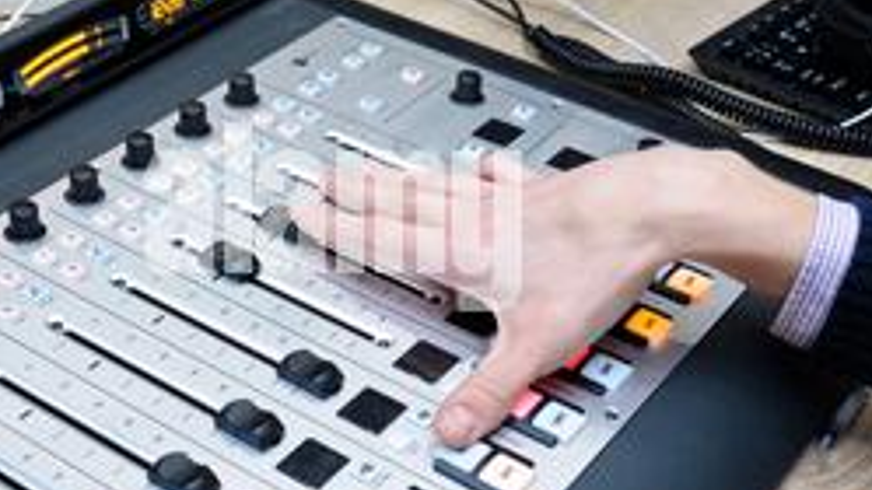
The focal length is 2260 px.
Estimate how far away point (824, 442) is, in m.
1.055
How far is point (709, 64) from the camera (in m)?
1.328
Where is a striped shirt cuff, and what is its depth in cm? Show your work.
Pixel: (821, 274)
Edges: (793, 344), (849, 204)
Size in the image = √((849 − 793)² + (344 − 204)²) = 151 px
True size ≈ 7.0 cm
Distance from the camera = focal length × true size ÷ size in the image = 2260 × 7.0 ÷ 151 = 104.8 cm
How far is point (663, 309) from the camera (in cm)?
107.6
